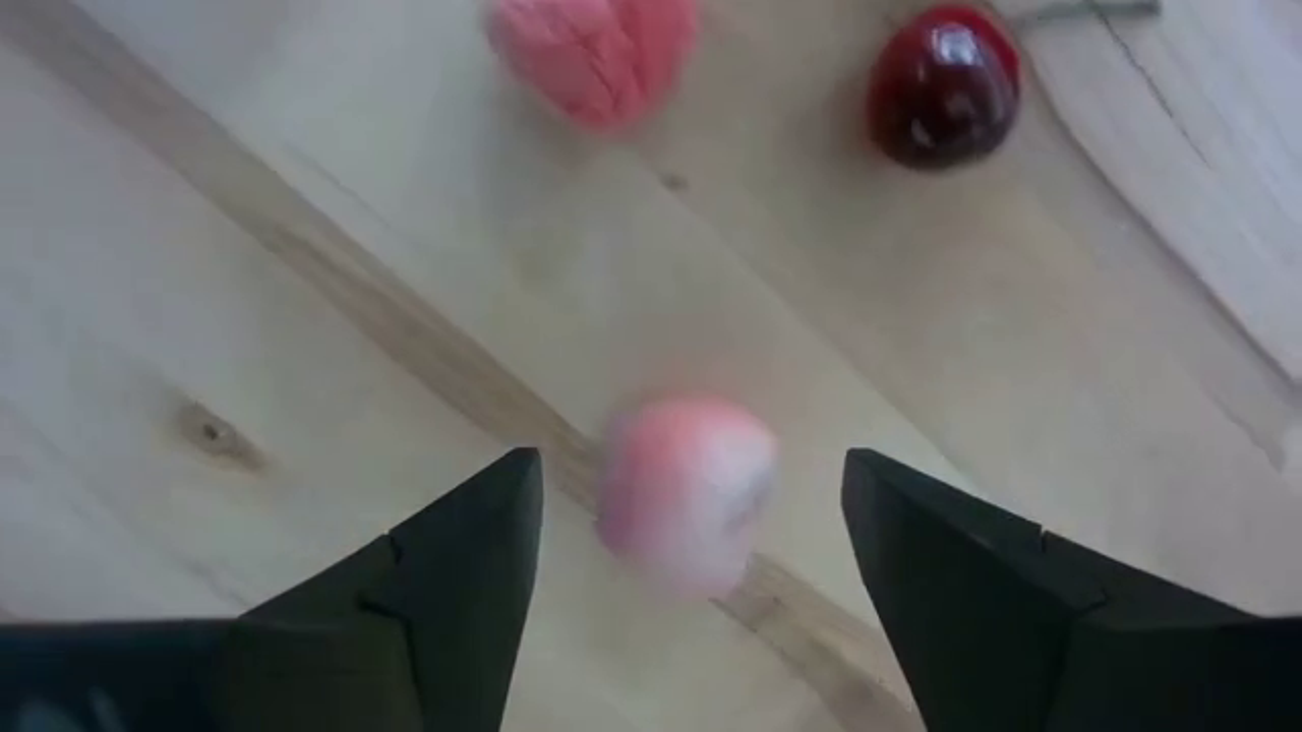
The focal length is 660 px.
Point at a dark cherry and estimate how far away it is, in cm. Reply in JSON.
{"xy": [940, 92], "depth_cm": 10.0}
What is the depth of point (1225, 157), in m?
0.12
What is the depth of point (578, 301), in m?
0.12
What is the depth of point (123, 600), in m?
0.14
